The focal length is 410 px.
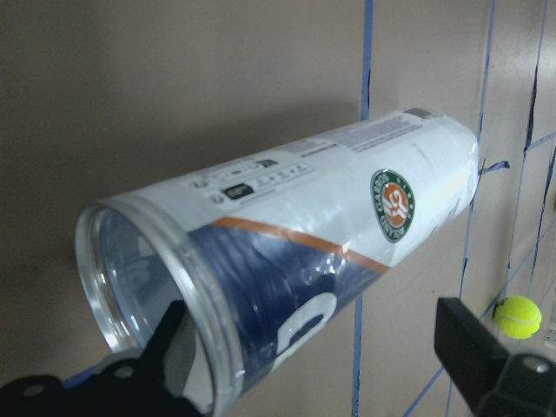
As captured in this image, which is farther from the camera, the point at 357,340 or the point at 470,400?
the point at 357,340

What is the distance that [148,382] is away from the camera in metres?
0.093

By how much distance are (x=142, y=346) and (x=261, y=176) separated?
80 mm

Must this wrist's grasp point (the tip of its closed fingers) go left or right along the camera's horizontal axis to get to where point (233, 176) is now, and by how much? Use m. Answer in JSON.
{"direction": "left", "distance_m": 0.028}

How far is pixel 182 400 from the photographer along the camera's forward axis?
0.259ft

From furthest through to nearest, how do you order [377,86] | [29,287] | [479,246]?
[479,246] → [377,86] → [29,287]

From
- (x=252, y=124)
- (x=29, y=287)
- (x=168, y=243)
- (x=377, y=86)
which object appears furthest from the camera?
(x=377, y=86)

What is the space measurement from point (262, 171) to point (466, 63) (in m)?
0.333

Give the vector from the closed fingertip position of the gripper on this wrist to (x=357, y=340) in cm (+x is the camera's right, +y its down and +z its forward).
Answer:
(4.6, 6.7, 16.2)

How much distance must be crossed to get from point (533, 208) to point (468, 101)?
0.467 metres

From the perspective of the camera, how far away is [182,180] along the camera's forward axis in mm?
127

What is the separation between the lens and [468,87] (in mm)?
402

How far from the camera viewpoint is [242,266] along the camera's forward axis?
4.37 inches

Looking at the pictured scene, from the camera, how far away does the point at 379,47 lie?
269mm

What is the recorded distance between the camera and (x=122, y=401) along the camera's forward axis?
0.280 feet

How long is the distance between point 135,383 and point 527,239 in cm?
84.3

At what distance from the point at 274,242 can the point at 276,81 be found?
0.112m

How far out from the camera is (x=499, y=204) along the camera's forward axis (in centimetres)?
56.8

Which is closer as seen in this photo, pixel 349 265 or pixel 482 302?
pixel 349 265

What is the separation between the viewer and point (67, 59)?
132mm

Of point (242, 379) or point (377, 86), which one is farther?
point (377, 86)

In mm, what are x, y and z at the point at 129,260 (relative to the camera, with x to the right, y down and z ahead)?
(-58, 20, 151)

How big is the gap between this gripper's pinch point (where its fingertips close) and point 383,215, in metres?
0.045

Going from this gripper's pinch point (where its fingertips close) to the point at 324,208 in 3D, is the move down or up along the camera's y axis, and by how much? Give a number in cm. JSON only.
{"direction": "up", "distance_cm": 3.8}

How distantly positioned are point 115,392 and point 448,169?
17.7cm

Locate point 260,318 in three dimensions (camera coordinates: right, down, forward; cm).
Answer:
(-0.7, 3.1, 11.2)

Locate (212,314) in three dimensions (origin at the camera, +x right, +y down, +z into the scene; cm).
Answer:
(-1.8, 2.7, 10.3)
